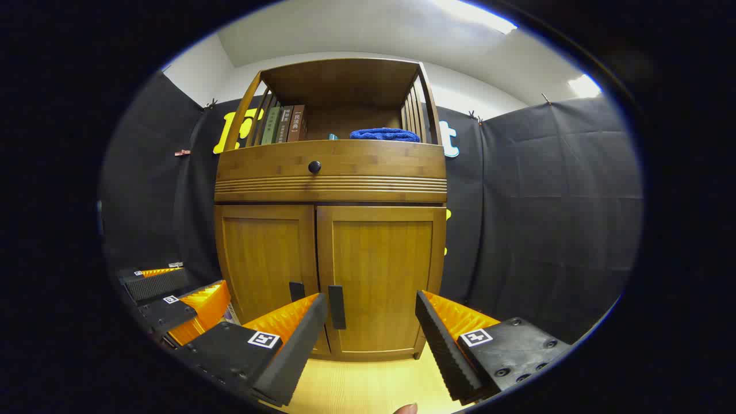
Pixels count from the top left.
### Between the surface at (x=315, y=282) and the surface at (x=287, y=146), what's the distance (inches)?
12.6in

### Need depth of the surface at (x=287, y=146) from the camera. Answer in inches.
13.0in

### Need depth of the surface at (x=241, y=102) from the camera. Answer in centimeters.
35.9cm

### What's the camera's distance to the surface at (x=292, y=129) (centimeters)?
63.5cm

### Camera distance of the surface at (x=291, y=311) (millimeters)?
104mm

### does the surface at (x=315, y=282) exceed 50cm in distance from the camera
nope

